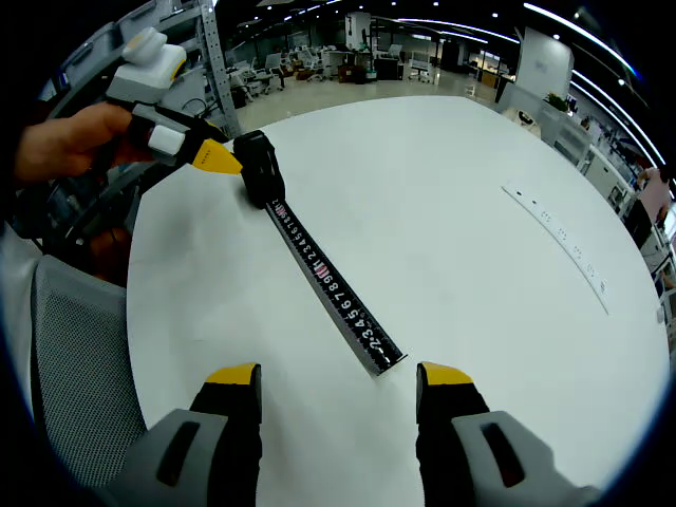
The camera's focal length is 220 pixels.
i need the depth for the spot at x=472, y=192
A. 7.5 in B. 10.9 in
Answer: B
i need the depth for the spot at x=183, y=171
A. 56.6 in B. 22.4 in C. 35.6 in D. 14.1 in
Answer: D
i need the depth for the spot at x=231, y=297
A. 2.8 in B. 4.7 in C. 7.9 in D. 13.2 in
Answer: C
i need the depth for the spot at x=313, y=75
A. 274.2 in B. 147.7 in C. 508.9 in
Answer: B
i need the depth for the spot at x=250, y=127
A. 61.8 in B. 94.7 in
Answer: B
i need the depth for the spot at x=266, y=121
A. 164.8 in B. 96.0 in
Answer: B
